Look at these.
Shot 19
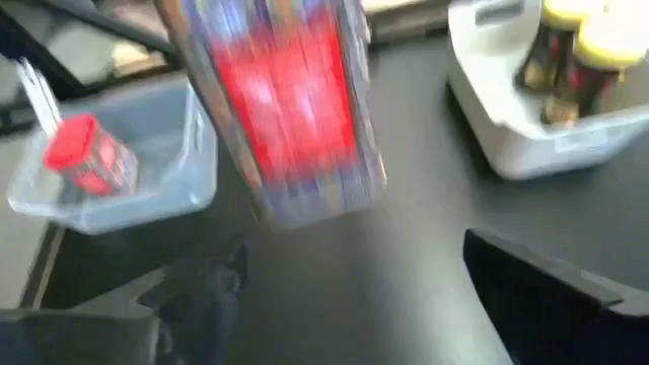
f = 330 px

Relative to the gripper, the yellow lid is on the right.
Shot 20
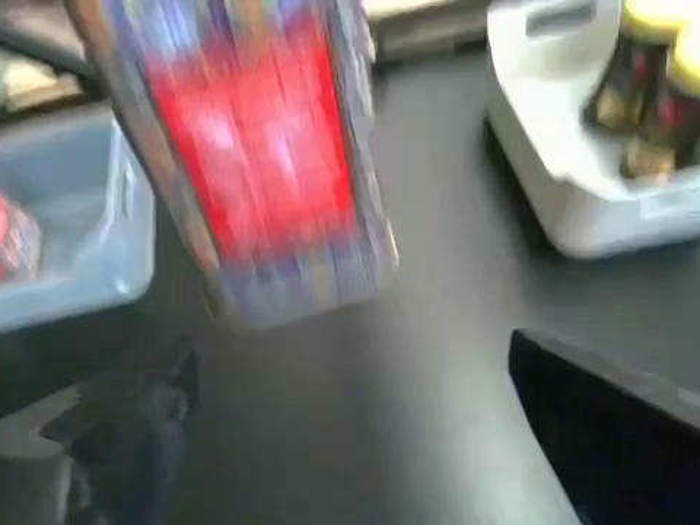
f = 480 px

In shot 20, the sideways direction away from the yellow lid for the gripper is left.
